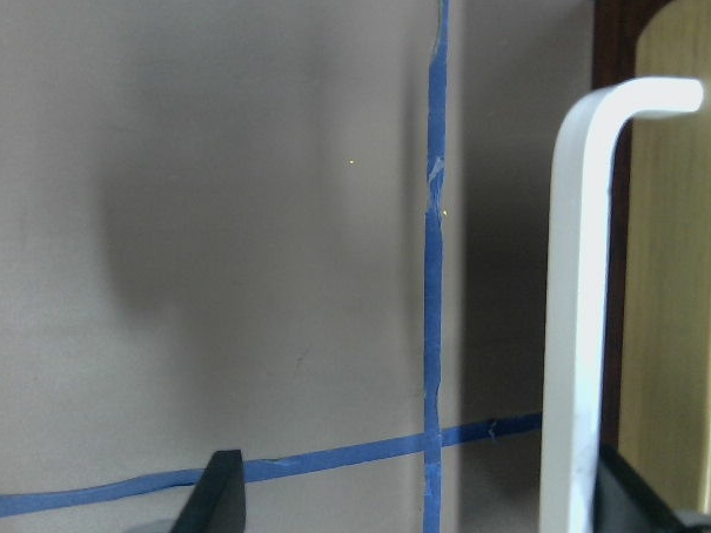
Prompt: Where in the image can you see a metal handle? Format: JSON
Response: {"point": [571, 310]}

